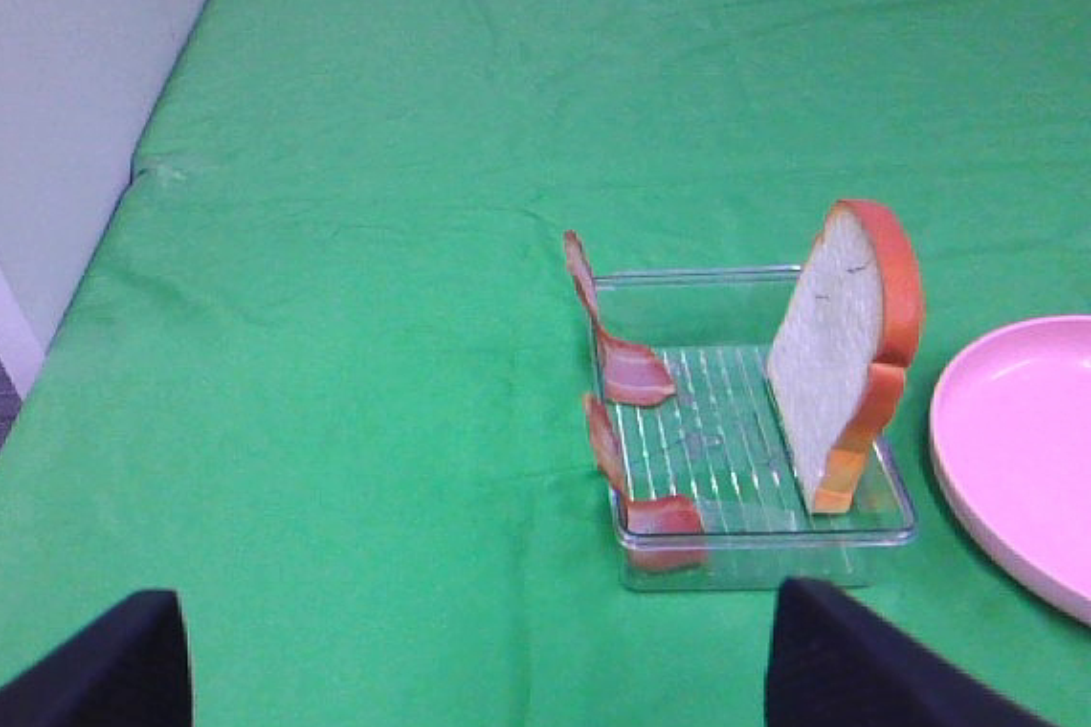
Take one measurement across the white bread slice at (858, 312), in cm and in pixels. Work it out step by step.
Actual span ≈ 13.8 cm
Edges: (795, 472), (895, 221)
Span in the image = √((895 − 795)² + (472 − 221)²) = 270 px
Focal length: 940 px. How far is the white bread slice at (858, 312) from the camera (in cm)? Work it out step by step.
Depth = focal length × actual span ÷ span in the image = 940 × 13.8 ÷ 270 = 48.0 cm
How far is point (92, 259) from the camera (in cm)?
65.3
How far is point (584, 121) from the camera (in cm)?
75.8
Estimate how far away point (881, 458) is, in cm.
45.0
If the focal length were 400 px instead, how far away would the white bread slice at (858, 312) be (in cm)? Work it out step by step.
Depth = focal length × actual span ÷ span in the image = 400 × 13.8 ÷ 270 = 20.4 cm
